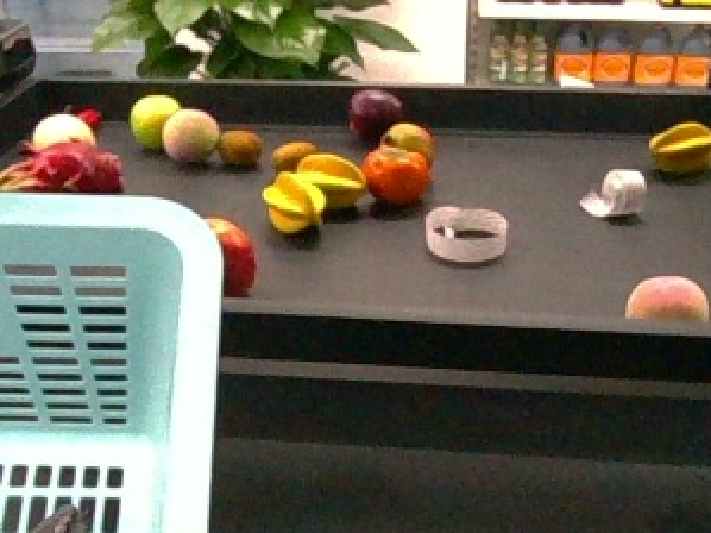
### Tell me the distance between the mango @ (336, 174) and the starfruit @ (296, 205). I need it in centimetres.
about 9.6 centimetres

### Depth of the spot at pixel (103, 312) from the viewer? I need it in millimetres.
about 458 millimetres

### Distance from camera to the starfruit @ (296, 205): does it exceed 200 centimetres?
no

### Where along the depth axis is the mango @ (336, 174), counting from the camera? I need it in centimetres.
about 123.6 centimetres

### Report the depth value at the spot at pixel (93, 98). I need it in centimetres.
about 154.9 centimetres

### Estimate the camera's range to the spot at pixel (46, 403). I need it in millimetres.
about 511 millimetres

